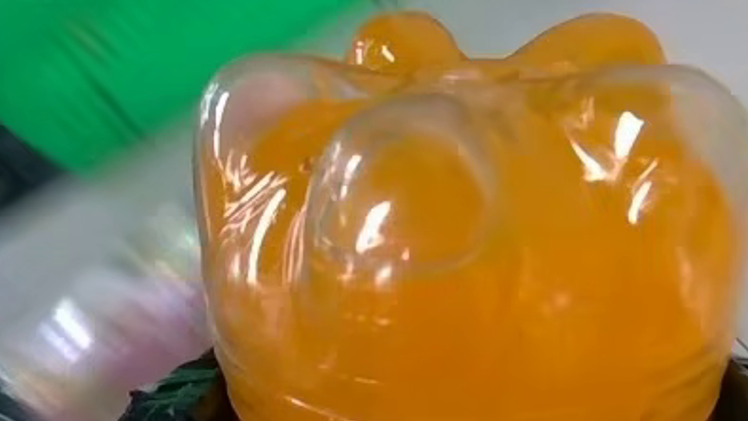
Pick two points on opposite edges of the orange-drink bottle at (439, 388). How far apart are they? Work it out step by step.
Actual size ≈ 4.8 cm
Edge pixels: (230, 388), (716, 388)
Apparent size = 716 − 230 = 486 px
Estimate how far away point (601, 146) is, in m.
0.069
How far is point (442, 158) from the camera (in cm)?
6.5
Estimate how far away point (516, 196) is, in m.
0.066
